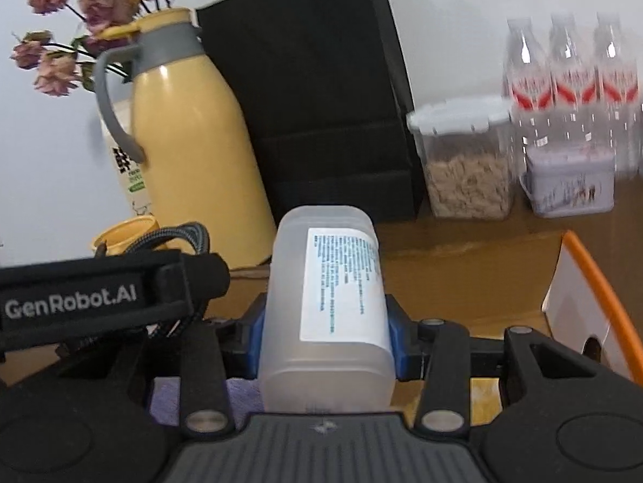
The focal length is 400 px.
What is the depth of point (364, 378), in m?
0.094
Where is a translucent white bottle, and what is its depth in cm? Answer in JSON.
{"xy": [615, 65], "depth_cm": 38.9}
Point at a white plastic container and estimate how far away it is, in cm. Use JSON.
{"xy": [326, 346], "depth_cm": 9.7}
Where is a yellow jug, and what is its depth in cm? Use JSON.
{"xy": [191, 148], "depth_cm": 40.6}
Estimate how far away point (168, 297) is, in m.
0.084
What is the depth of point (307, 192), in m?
0.526
